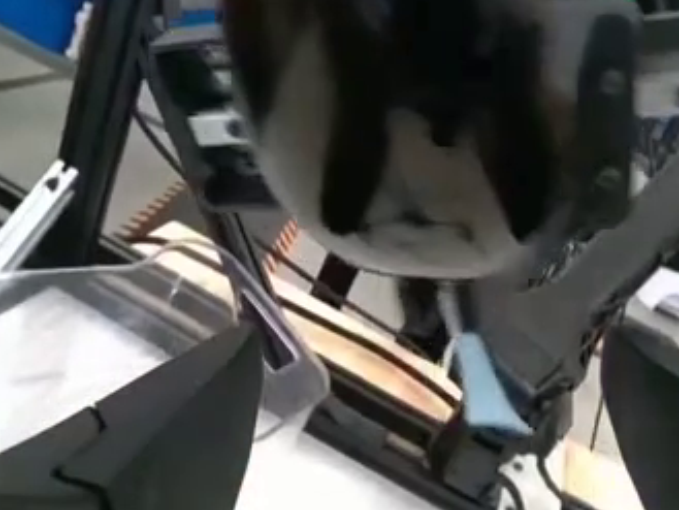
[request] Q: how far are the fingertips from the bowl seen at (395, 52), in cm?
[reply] ~5.2 centimeters
